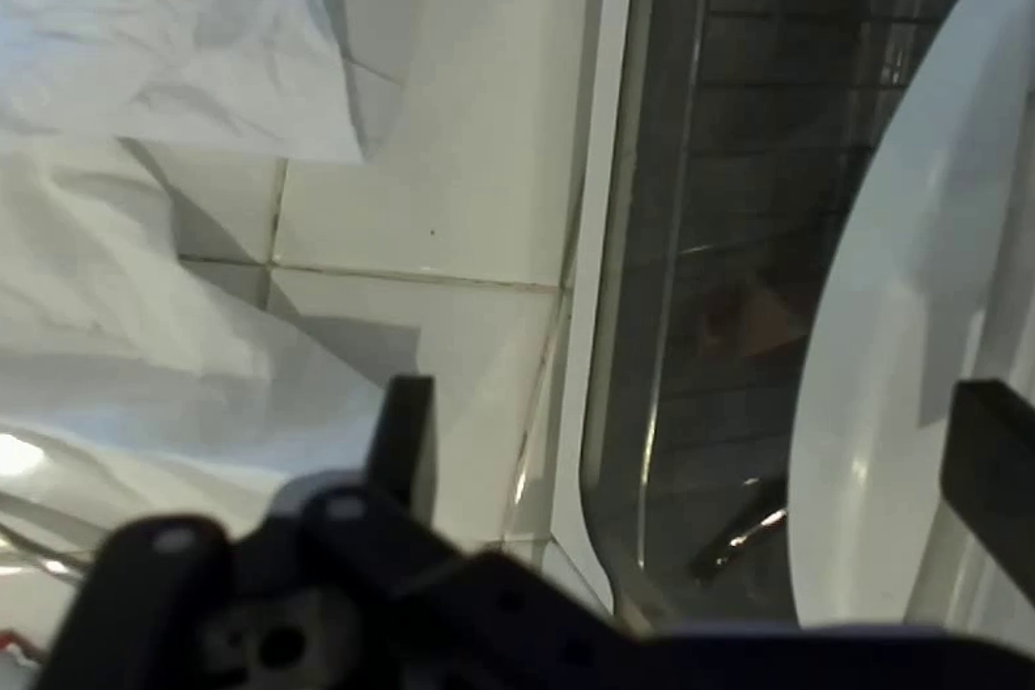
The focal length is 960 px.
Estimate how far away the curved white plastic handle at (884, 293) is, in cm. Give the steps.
Physical size ≈ 2.4 cm
Endpoints: (829, 279), (978, 318)
Size in the image = √((978 - 829)² + (318 - 279)²) = 154 px
Distance = focal length × physical size / size in the image = 960 × 2.4 / 154 = 15.0 cm
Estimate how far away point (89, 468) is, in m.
0.319
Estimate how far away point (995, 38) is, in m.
0.152
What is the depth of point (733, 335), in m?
0.310
